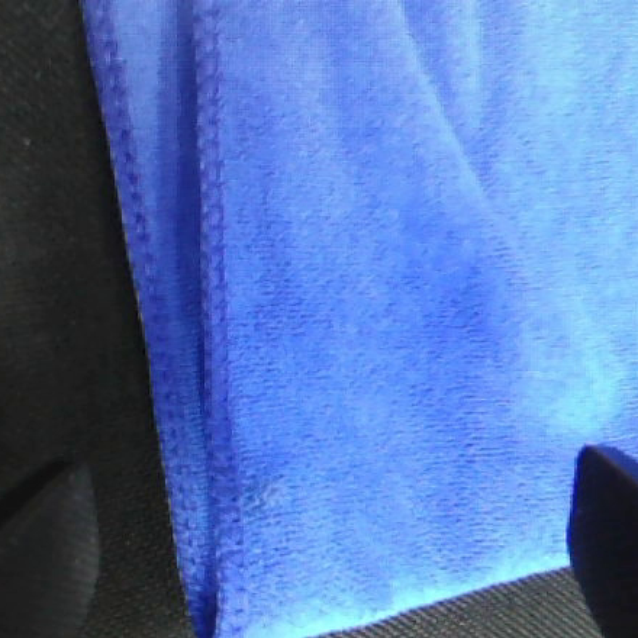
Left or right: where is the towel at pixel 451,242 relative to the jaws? Right.
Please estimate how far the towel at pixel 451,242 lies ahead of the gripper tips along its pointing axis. Approx. 51 mm.
